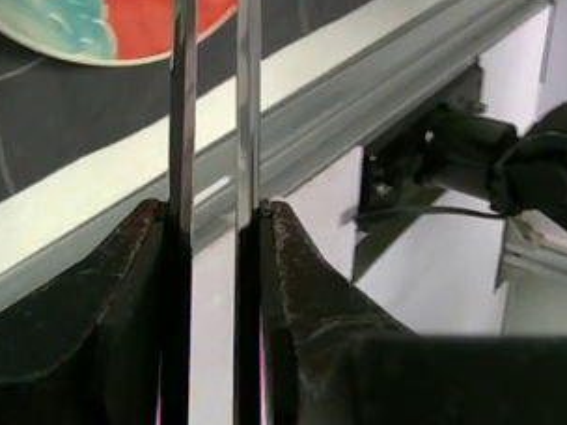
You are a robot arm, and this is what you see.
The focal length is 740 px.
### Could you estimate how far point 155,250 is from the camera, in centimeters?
about 12.5 centimeters

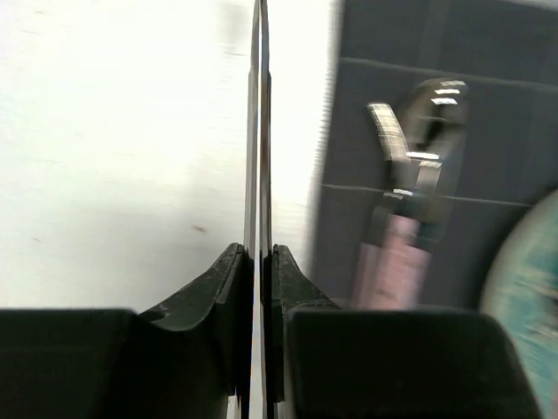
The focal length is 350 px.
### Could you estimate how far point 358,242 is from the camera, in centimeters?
about 25.4 centimeters

